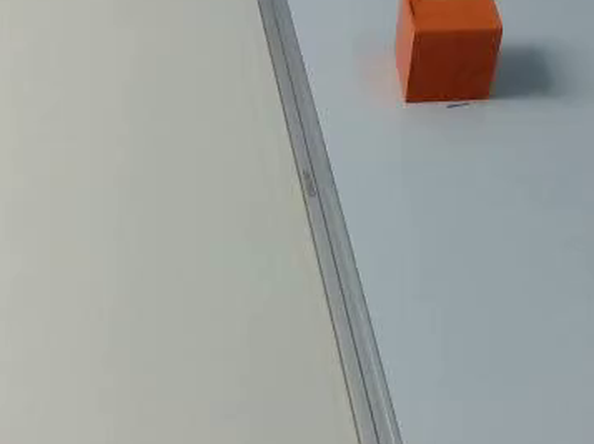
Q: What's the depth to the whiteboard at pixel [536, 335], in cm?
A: 49.7
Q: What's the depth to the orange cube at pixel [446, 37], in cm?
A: 58.3
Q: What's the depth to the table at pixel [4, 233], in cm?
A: 52.8
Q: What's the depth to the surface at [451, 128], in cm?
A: 60.2
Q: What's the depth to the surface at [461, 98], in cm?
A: 61.6
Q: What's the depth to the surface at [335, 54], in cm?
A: 64.7
